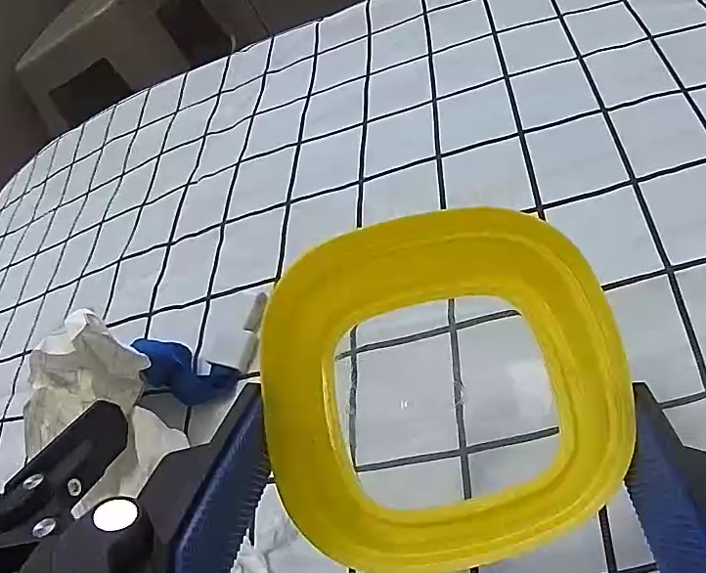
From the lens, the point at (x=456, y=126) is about 277 millimetres away.
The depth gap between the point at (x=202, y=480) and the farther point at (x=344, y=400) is 126 millimetres.
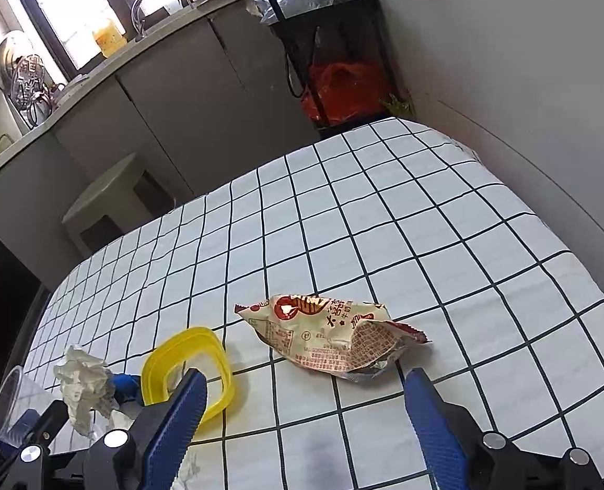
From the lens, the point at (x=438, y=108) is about 535 millimetres away.
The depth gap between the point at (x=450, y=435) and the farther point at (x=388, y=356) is 96 millimetres.
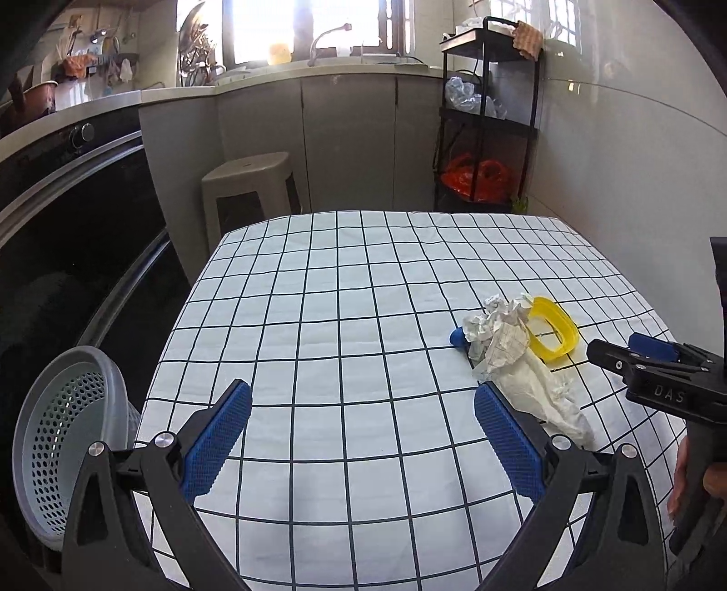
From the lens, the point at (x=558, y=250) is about 386 millimetres away.
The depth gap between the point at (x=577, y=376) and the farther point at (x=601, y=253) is 261 millimetres.
